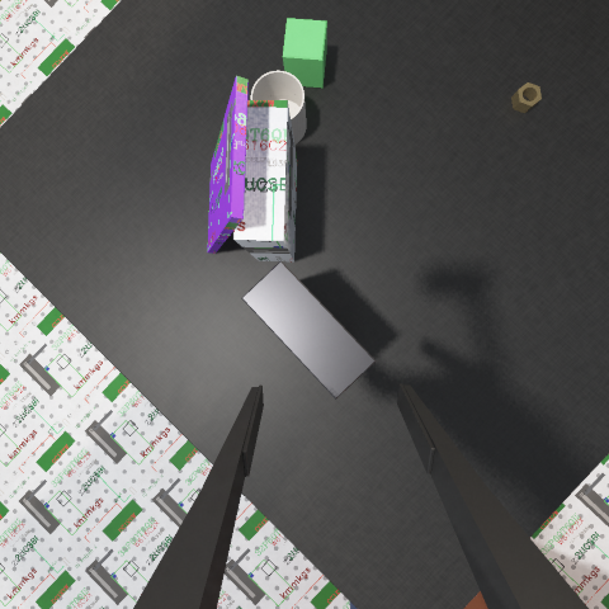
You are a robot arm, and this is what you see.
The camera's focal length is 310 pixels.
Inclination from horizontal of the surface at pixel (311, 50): 0°
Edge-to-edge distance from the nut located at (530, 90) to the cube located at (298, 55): 17.4 cm
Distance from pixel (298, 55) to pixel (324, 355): 25.2 cm
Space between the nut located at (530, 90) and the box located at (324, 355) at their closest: 25.3 cm
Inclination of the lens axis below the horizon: 86°
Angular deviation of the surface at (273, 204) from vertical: 90°
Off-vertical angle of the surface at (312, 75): 0°
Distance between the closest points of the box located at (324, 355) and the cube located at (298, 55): 18.3 cm
